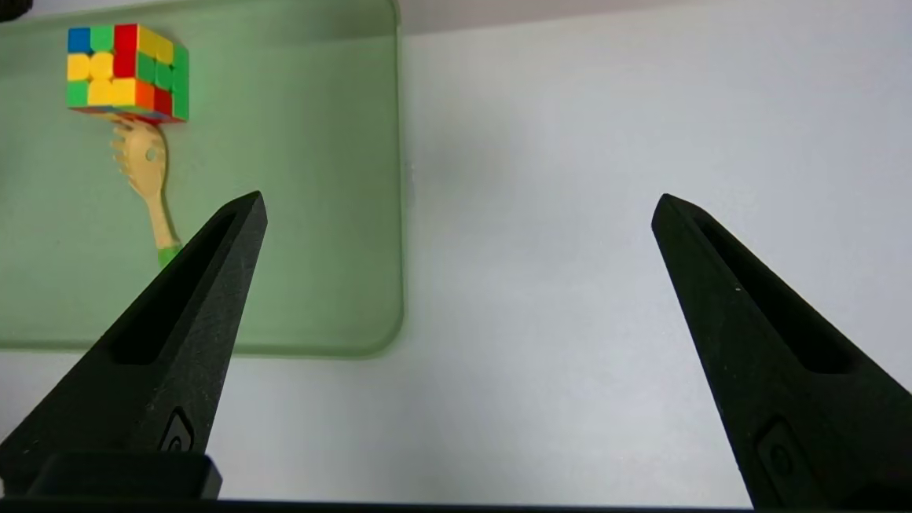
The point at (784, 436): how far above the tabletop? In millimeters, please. 263 millimeters.
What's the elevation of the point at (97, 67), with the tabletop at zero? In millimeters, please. 57 millimeters.
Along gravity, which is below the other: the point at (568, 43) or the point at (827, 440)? The point at (568, 43).
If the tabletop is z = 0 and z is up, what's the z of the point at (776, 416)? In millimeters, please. 260 millimeters.
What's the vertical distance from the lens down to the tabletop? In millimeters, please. 346 millimeters.
